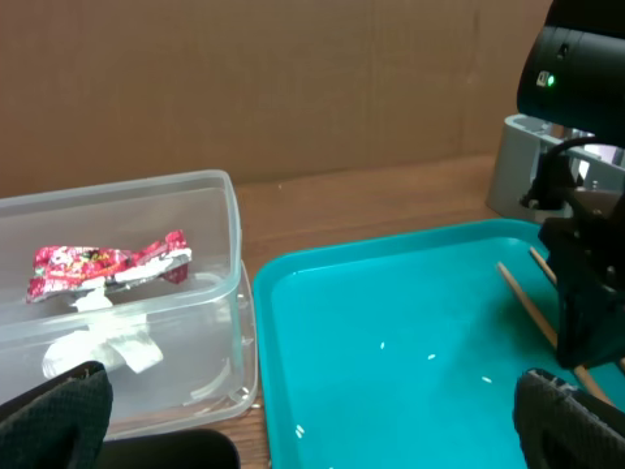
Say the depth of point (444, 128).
approx. 62.1 centimeters
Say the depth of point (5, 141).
approx. 54.9 centimeters
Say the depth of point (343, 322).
approx. 35.0 centimeters
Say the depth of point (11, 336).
approx. 21.7 centimeters
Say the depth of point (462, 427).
approx. 26.1 centimeters
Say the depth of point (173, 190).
approx. 37.8 centimeters
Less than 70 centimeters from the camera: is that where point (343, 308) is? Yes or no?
yes
